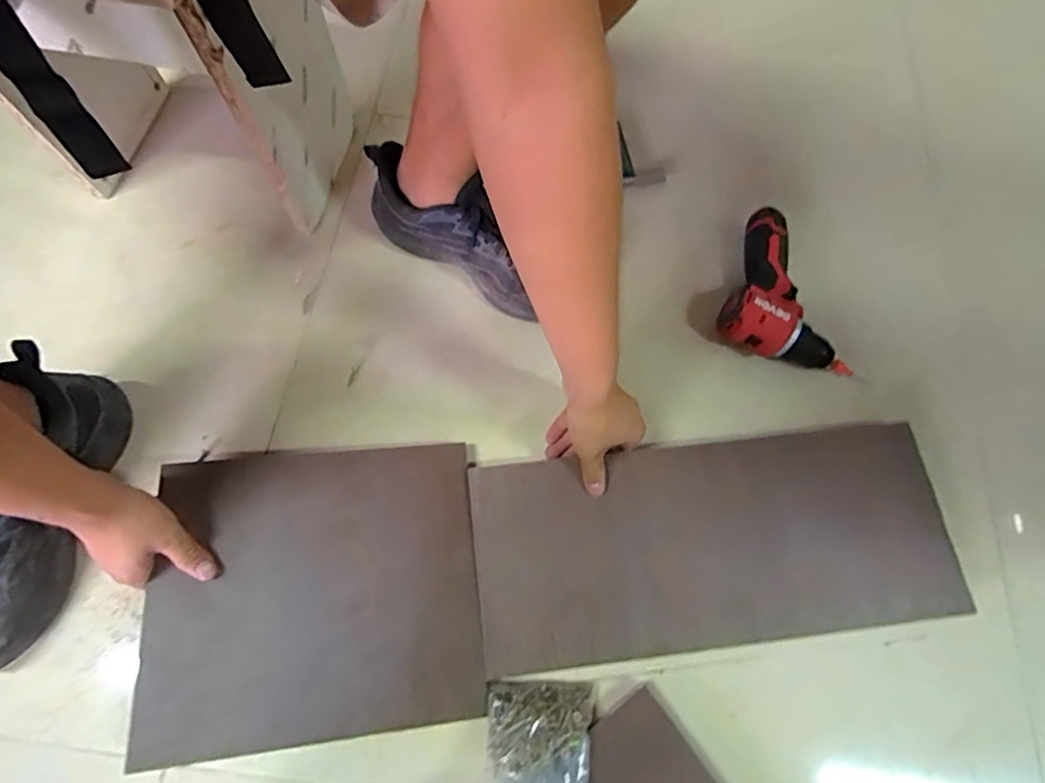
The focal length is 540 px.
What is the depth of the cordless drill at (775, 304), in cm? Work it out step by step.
Endpoints: (766, 206), (840, 375)
Real size ≈ 22.4 cm
Size in pixels = √((840 - 766)² + (375 - 206)²) = 184 px
Distance = focal length · real size / size in pixels = 540 · 22.4 / 184 = 65.7 cm
